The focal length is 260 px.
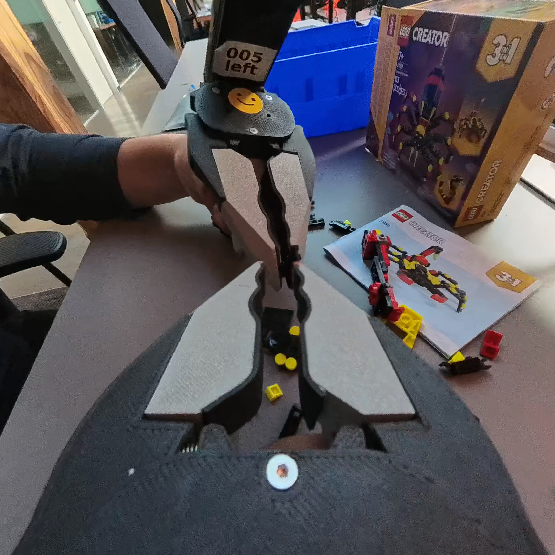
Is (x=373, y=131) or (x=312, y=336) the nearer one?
(x=312, y=336)

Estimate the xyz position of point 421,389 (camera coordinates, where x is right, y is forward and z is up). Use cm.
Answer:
(3.8, 6.8, -3.0)

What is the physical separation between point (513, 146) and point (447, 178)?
48mm

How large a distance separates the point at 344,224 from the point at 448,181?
0.097 meters

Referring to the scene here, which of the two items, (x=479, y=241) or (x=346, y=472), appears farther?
(x=479, y=241)

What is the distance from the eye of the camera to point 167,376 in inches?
2.82

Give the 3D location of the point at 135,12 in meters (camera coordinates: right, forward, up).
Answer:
(-0.497, 0.987, 0.927)

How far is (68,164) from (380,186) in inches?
13.97

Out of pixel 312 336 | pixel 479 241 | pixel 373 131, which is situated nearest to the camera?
pixel 312 336

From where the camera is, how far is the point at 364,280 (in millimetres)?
221

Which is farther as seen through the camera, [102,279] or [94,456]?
[102,279]

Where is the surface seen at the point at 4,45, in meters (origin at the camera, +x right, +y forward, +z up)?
(-0.720, 0.741, 0.609)

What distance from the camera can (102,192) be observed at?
0.319 meters

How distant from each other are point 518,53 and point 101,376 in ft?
1.149

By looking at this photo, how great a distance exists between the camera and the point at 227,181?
6.76 inches

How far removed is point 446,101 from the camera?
0.734ft

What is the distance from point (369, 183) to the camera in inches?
12.68

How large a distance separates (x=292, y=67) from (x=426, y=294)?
1.102ft

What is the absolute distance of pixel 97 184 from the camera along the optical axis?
12.33 inches

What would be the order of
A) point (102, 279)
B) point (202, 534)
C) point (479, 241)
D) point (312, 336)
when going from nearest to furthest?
point (202, 534), point (312, 336), point (479, 241), point (102, 279)

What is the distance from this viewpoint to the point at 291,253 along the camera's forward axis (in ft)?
0.535

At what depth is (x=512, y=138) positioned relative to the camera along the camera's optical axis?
19.5cm

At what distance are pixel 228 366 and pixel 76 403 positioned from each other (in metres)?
0.182
